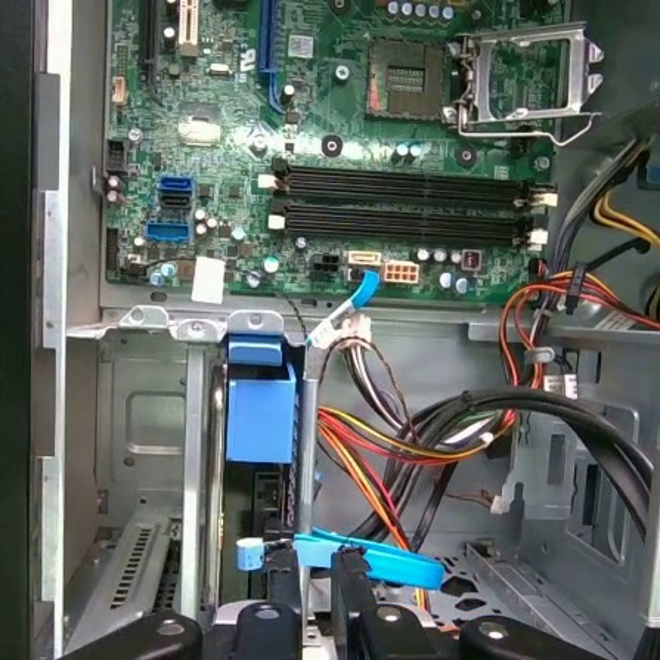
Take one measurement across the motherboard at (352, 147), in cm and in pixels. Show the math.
Actual span: about 24.4 cm
Opposite edges: (107, 143), (551, 152)
Span in pixels = sqrt((551 - 107)^2 + (152 - 143)^2) = 444 px
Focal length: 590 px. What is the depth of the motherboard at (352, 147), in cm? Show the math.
Depth = focal length * actual span / span in pixels = 590 * 24.4 / 444 = 32.4 cm
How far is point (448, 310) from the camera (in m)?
0.340
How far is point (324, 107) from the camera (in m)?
0.317
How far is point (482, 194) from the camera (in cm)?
31.9
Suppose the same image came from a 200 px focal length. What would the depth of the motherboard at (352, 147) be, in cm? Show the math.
Depth = focal length * actual span / span in pixels = 200 * 24.4 / 444 = 11.0 cm
